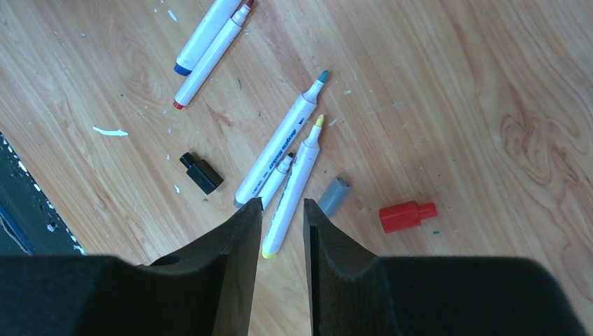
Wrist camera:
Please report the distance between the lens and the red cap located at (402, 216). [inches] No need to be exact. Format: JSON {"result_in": 7}
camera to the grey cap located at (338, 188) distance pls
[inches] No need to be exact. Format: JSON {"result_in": 8}
